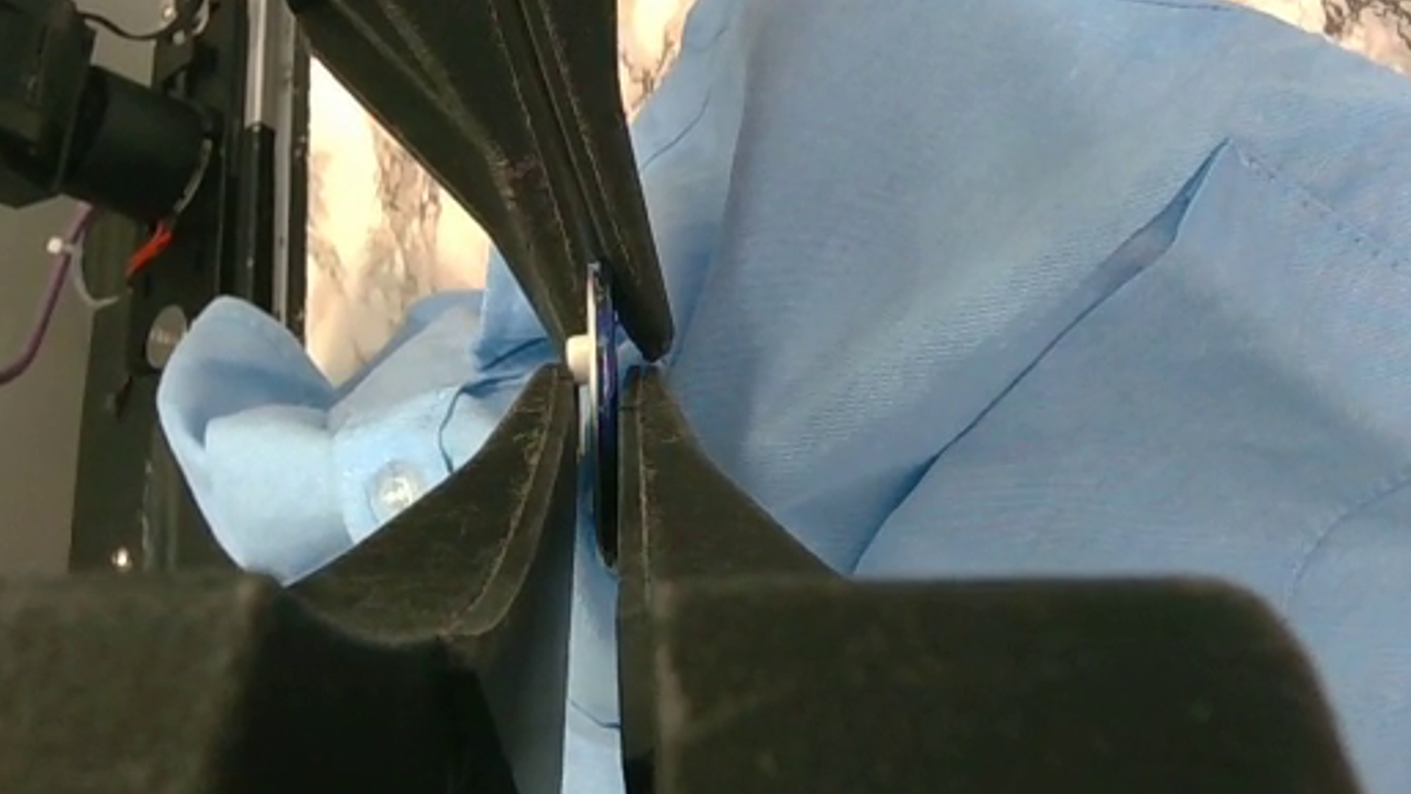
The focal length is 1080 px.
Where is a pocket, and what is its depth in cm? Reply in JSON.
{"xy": [1253, 375], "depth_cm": 22.0}
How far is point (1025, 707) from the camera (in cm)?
3.2
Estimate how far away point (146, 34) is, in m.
0.613
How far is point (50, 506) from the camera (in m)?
0.525
